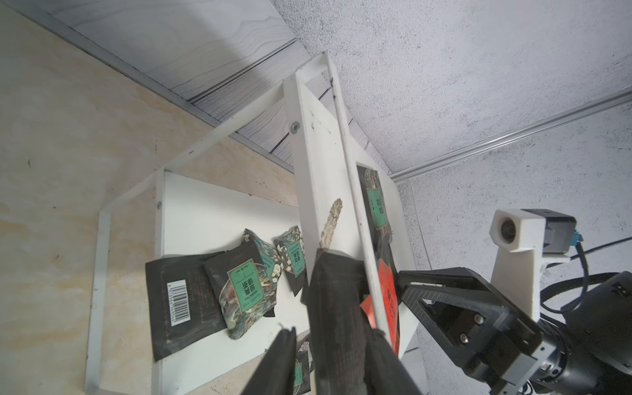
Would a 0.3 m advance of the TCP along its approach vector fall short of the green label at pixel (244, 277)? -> Nope.
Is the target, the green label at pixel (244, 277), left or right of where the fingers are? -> It's left for the green label at pixel (244, 277).
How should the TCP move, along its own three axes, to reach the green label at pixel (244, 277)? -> Move 0.093 m left, 0.096 m down and 0.135 m forward.
